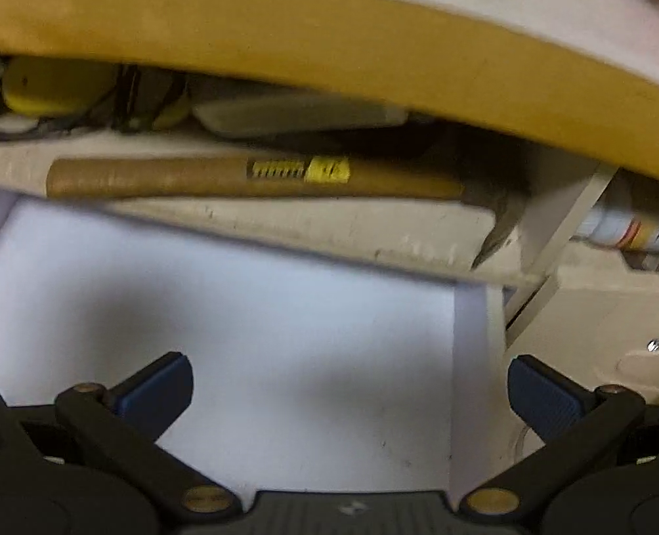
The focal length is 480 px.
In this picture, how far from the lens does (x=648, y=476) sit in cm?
5.3

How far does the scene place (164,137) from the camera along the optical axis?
33.5 cm

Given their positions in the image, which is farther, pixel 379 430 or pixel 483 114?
pixel 379 430

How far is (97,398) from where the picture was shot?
9.1 cm

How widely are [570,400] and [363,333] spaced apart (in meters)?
0.27

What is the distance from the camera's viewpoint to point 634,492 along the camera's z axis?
2.02 inches

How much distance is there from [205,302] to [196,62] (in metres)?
0.21

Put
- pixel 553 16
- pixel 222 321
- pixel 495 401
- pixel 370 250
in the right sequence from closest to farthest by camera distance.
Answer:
pixel 553 16 < pixel 495 401 < pixel 370 250 < pixel 222 321

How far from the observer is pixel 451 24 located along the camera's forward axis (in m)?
0.17

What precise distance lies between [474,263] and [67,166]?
27.2 cm

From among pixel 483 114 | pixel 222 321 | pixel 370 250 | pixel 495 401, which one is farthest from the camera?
pixel 222 321

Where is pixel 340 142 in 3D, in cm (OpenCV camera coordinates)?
(0.8, -9.2, 35.4)

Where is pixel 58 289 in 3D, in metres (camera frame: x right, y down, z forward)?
(-0.216, 0.020, 0.347)

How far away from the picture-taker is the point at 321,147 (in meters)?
0.35

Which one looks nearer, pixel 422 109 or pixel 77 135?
pixel 422 109

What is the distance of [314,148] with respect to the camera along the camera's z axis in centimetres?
35.0

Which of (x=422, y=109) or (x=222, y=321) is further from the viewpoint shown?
(x=222, y=321)

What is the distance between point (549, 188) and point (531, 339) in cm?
10.4

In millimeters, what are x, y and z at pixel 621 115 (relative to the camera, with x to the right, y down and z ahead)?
(130, -67, 183)

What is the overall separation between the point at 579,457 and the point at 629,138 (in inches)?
7.32

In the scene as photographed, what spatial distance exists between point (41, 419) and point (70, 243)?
0.34 metres

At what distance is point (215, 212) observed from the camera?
30.3 cm

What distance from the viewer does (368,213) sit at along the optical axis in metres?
0.32
